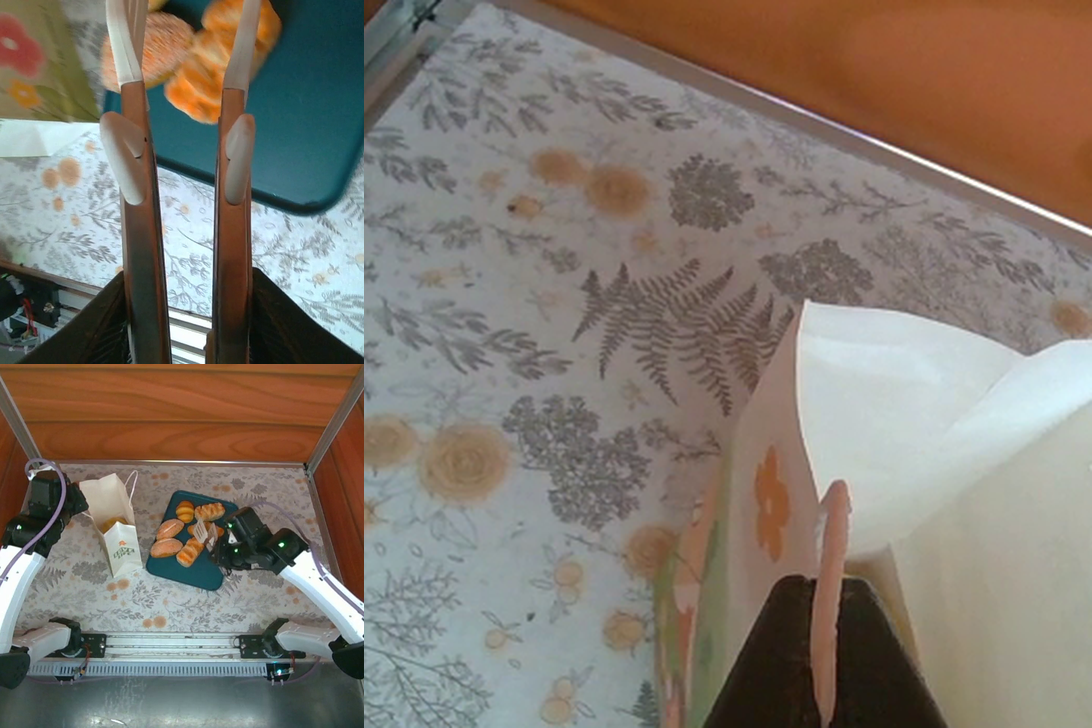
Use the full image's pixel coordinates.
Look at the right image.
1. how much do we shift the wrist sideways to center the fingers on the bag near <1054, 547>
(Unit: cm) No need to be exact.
right: 7
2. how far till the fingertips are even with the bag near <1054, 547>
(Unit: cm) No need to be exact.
12
